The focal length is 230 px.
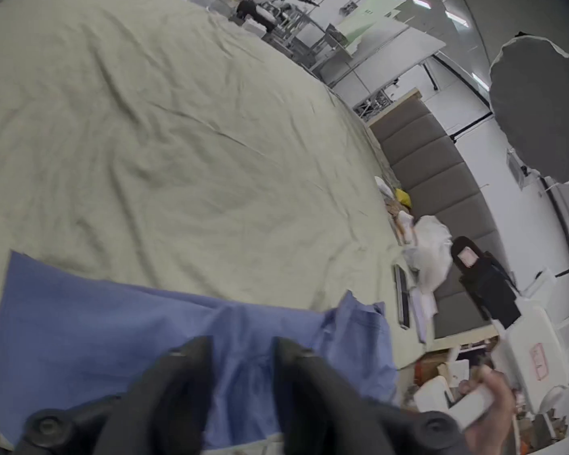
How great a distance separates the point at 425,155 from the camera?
91.8 centimetres

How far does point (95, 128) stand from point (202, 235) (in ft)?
0.539

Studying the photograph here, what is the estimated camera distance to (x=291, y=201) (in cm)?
34.4

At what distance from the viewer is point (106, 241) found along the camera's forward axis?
14.3 centimetres

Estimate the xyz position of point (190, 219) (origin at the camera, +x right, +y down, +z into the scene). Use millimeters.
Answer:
(-91, -8, 209)

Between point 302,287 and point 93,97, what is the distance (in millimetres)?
349

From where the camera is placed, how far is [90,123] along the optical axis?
16.1cm

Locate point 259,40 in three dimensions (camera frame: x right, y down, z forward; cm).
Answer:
(-6.4, -73.9, 70.7)

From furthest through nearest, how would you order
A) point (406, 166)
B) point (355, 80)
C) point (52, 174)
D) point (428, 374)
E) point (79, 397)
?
point (355, 80) → point (428, 374) → point (406, 166) → point (52, 174) → point (79, 397)

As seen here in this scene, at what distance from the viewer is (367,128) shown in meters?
1.137

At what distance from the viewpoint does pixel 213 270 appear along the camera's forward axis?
0.205 m

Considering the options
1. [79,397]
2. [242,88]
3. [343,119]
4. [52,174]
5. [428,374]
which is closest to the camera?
[79,397]

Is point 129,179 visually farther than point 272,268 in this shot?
No

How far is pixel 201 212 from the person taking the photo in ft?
0.727

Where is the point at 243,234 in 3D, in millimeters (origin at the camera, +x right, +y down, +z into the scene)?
(-45, 8, 250)

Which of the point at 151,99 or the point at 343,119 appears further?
the point at 343,119

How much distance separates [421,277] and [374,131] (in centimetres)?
85.6

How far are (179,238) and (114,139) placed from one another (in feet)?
0.419

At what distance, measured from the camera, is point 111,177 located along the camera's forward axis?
164mm

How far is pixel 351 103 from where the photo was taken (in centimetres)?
261.8

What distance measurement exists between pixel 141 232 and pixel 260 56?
690 millimetres

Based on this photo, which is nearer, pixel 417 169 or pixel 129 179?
pixel 129 179

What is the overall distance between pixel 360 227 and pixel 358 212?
0.043 metres
